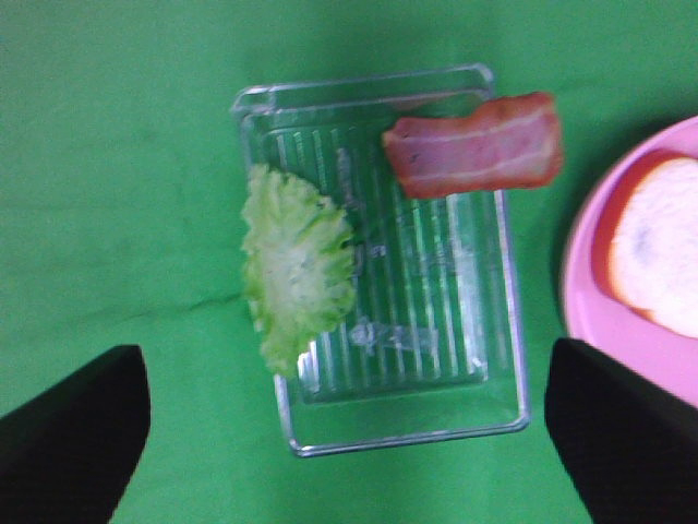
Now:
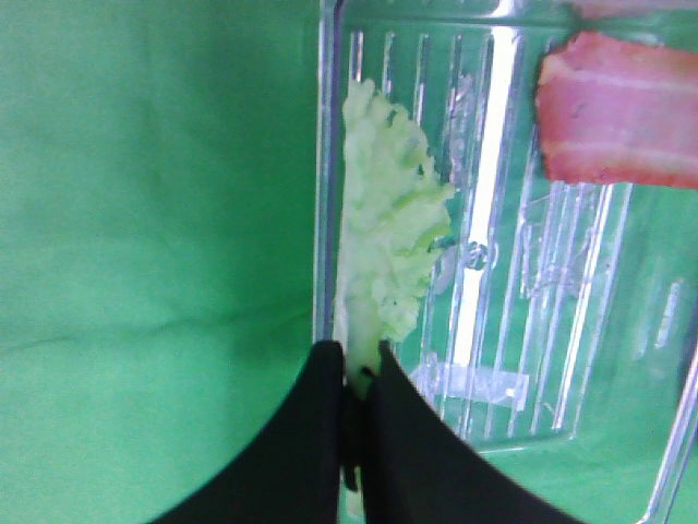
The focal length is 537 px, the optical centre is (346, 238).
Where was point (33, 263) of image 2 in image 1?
[128, 273]
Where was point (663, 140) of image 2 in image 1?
[465, 165]
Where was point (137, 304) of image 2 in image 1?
[182, 293]
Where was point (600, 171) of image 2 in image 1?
[436, 189]
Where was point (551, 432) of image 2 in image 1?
[469, 377]
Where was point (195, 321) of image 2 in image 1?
[214, 302]
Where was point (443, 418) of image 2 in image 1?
[383, 363]
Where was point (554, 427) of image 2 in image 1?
[470, 373]
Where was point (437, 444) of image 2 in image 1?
on the gripper
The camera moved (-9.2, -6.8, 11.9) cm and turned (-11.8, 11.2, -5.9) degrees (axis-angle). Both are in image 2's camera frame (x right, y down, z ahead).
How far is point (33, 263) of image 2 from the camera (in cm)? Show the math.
In image 1: (128, 273)
Lens distortion: small
Without the rotation = (128, 273) rotated by (11.8, -11.2, 5.9) degrees = (-8, 128)
Shift in y = 128 - 263 = -135 px
Pixels from centre = 128 - 238 = -110 px
Depth = (focal length * move down - pixels from centre * move ahead) / shift = (537 * (-6.8) - (-110) * 11.9) / (-135) = (-3651.6 - (-1309)) / (-135) = -2342.6 / (-135) = 17.4 cm
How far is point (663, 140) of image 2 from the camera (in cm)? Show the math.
In image 1: (465, 165)
Lens distortion: small
Without the rotation = (465, 165) rotated by (11.8, -11.2, 5.9) degrees = (374, 59)
Shift in x = 374 - 663 = -289 px
Pixels from centre = 374 - 346 = 28 px
Depth = (focal length * move right - pixels from centre * move ahead) / shift = (537 * (-9.2) - 28 * 11.9) / (-289) = (-4940.4 - 333.2) / (-289) = -5273.6 / (-289) = 18.2 cm
